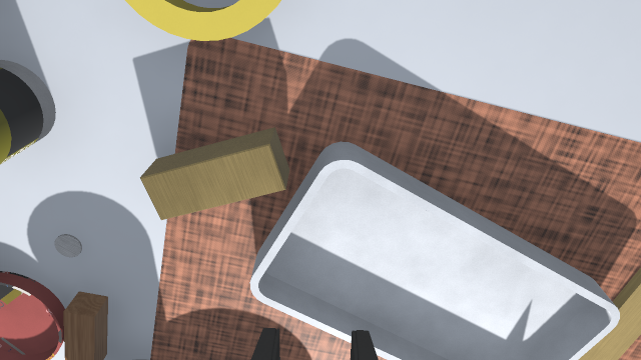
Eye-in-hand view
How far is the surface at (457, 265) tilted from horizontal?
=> 0°
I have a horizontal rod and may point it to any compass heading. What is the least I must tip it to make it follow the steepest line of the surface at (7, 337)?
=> 0°
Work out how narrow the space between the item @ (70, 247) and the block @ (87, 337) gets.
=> 3.5 centimetres
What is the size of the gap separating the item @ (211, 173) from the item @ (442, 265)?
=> 1.2 centimetres
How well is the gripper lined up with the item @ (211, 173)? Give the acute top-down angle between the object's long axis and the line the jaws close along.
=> 17°
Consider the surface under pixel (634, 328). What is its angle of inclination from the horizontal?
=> 0°
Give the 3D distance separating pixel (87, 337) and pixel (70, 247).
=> 7.4 centimetres
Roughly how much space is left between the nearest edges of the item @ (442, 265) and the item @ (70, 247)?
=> 13.5 centimetres
